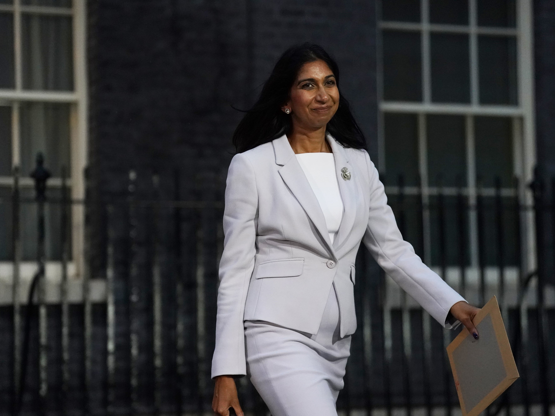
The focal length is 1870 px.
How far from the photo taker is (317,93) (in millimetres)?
6574

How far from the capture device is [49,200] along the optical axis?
1274cm

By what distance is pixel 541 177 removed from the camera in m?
14.1

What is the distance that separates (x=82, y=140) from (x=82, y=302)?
5.12ft

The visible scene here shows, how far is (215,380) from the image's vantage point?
617 centimetres

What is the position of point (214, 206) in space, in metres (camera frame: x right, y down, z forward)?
(-0.46, -0.01, 13.65)

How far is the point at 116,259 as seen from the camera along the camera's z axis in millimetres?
14221

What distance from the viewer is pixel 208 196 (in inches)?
571

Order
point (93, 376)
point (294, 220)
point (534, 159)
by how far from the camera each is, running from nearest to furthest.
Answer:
1. point (294, 220)
2. point (93, 376)
3. point (534, 159)

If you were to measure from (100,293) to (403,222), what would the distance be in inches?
90.8

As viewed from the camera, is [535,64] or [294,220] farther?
[535,64]

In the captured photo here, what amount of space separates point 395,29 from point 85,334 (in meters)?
4.75

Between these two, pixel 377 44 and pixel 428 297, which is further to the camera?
pixel 377 44

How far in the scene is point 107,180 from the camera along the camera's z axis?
47.3ft

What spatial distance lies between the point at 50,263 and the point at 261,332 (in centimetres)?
851

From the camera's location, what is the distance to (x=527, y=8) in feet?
55.0

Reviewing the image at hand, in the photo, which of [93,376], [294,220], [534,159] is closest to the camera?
[294,220]

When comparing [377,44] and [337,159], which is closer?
[337,159]

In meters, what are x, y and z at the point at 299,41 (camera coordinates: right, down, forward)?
(0.18, -1.37, 15.41)

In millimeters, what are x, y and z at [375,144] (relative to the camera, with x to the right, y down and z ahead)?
(817, -534, 15608)

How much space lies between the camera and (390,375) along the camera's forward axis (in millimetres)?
15069

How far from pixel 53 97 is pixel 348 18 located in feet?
8.75

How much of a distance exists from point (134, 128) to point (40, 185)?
2.11 meters
